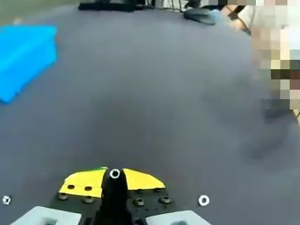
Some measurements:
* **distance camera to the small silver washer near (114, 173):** 11.7 cm
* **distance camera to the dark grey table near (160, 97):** 18.5 cm
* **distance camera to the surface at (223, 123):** 17.2 cm
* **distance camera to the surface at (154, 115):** 16.7 cm
